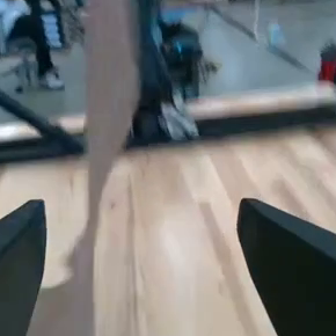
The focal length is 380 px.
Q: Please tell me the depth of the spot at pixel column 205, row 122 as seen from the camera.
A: 71.4 cm
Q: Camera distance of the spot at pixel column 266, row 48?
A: 370.4 cm
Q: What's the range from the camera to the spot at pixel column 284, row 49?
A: 356.5 cm
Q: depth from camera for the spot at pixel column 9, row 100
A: 59.2 cm
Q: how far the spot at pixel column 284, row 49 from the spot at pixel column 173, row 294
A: 354.6 cm
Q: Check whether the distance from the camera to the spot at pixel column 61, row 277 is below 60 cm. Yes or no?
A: Yes
